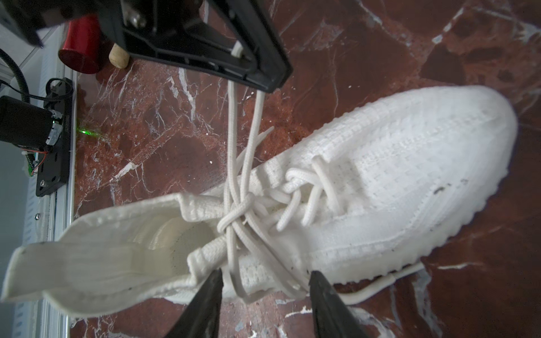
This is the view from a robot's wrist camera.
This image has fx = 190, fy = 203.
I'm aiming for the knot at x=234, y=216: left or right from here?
Left
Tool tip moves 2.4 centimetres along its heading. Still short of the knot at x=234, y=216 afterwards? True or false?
False
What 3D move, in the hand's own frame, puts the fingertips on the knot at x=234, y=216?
Left by 1.3 centimetres, up by 2.7 centimetres and forward by 1.2 centimetres
